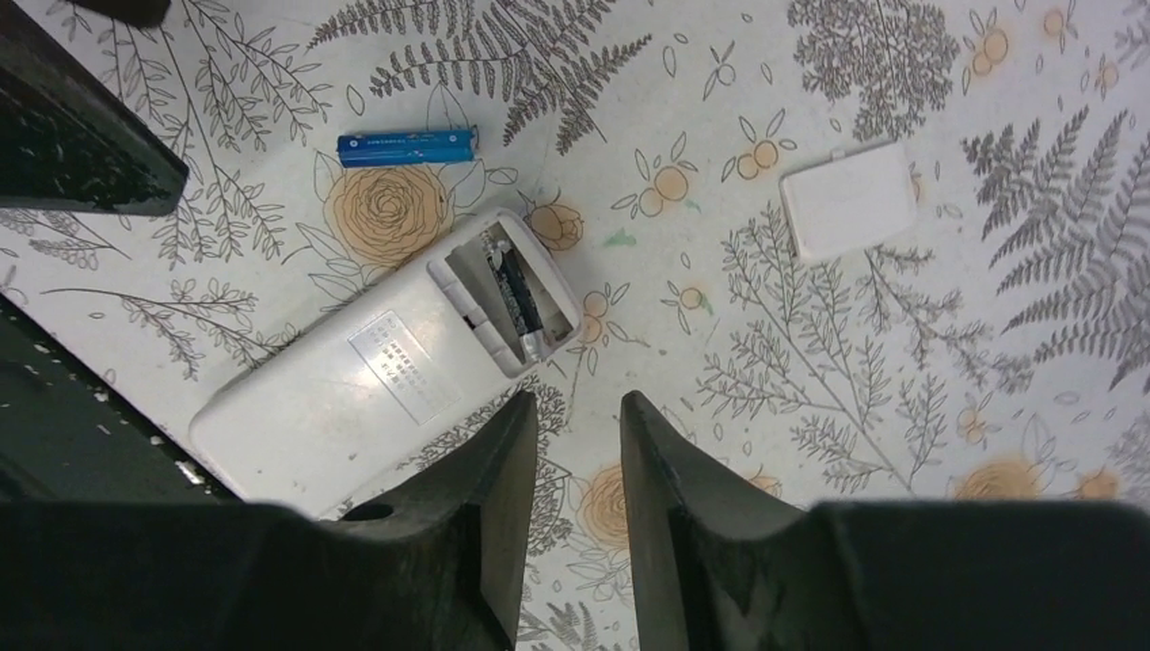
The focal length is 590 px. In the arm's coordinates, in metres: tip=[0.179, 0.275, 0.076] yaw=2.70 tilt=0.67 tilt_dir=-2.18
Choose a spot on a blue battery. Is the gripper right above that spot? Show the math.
Blue battery: at (400, 148)
Spot straight below the gripper: (559, 351)
Gap right in the image ≈ -0.049 m
Gap up in the image ≈ 0.066 m
Image right, in the arm's axes = (cos(yaw), sin(yaw)) = (cos(2.70), sin(2.70)) = (-0.904, 0.427)
Image up, in the arm's axes = (-sin(yaw), cos(yaw)) = (-0.427, -0.904)
Move = gap right × image right + gap up × image up = -0.049 × (-0.904, 0.427) + 0.066 × (-0.427, -0.904) = (0.016, -0.081) m
Goal = tip + move = (0.179, 0.275) + (0.016, -0.081) = (0.195, 0.194) m
Length of the move = √(0.016² + (-0.081)²) = 0.083 m
Lined up (within 0.02 m)? 0.083 ≥ 0.02, so no
